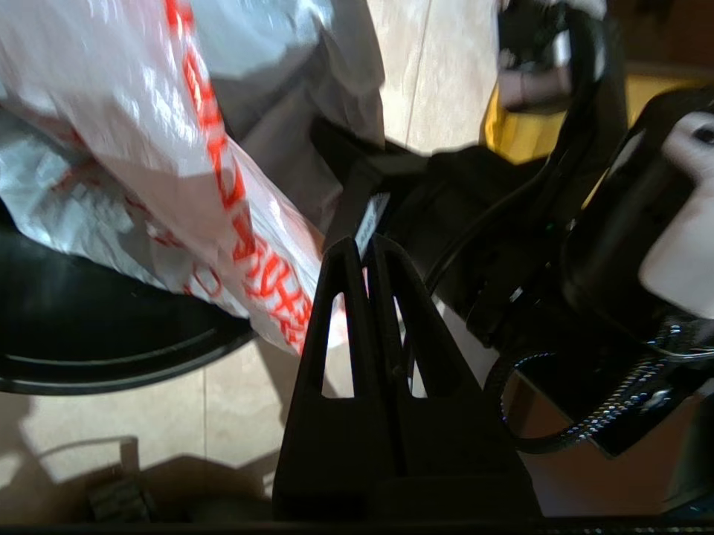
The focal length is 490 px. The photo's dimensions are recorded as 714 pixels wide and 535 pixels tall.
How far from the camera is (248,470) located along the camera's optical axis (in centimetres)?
74.8

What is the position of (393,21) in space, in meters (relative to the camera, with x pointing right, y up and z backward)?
(0.041, 0.308, -0.620)

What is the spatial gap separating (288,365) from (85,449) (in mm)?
285

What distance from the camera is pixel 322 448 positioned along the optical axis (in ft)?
0.25

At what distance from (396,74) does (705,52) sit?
62.8 cm

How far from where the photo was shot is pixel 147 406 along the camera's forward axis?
587 mm

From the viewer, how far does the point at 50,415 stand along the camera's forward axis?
0.51m

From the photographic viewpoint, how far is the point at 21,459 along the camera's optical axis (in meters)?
0.51

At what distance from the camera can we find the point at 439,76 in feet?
2.33

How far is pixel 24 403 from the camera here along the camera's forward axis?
19.31 inches

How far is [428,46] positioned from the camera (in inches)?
26.51

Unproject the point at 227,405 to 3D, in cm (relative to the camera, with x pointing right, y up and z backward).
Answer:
(-18.6, -19.3, -67.2)

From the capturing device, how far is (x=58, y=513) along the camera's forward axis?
1.836 feet

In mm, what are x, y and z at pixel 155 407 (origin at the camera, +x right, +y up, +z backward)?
(-257, -176, -594)

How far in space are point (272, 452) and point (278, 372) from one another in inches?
6.00
